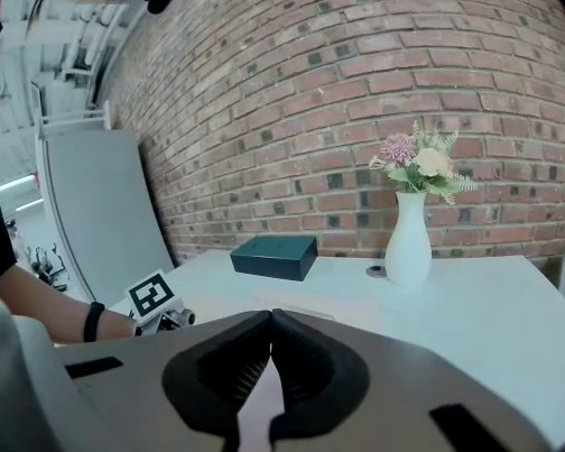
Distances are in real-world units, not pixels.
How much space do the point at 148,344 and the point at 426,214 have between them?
0.57 meters

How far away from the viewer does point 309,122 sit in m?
0.44

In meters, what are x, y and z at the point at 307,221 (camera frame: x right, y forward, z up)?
(0.083, 0.552, 0.015)

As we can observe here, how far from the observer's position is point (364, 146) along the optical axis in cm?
40.8

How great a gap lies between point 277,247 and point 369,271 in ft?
0.90

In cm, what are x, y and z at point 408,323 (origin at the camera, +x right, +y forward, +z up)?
(23.4, 25.0, -17.8)

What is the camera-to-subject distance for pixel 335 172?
46.5 centimetres

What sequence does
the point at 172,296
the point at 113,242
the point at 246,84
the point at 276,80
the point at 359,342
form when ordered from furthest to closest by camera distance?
the point at 113,242
the point at 246,84
the point at 276,80
the point at 172,296
the point at 359,342

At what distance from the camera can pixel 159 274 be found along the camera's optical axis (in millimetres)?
210

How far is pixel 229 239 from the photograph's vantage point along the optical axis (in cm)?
74.4

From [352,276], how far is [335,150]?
0.34m

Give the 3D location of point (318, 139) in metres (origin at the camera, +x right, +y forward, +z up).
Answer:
(0.106, 0.450, 0.246)

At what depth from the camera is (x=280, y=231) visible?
0.61m

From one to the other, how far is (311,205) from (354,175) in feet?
0.52

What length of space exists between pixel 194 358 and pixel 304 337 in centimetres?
4.9

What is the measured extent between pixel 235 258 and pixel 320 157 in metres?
0.40

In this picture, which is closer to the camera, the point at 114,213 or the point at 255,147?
the point at 255,147

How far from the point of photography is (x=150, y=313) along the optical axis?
0.16m

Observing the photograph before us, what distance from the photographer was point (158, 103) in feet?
2.18

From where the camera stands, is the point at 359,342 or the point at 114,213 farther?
the point at 114,213

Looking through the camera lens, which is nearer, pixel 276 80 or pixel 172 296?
pixel 172 296

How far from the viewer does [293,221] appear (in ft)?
1.89

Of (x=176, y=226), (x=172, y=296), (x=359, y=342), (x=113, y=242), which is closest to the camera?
(x=359, y=342)
